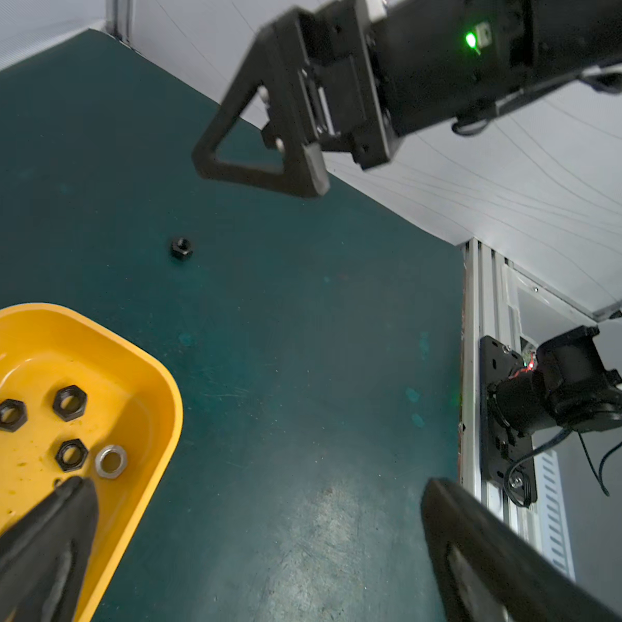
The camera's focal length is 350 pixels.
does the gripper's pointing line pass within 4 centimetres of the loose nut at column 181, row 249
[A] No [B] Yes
A
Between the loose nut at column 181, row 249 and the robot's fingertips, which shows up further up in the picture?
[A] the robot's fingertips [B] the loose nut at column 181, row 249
B
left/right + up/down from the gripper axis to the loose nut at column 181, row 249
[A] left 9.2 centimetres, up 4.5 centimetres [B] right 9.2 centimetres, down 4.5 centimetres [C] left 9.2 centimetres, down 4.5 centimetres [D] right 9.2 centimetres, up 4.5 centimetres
C
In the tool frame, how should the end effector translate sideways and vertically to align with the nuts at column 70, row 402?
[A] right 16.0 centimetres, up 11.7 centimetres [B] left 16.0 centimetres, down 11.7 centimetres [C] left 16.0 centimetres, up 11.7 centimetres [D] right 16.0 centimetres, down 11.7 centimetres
B
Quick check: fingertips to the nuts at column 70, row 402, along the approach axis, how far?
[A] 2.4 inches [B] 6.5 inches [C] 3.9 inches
B
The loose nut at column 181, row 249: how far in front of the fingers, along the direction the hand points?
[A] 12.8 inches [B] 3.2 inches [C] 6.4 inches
A
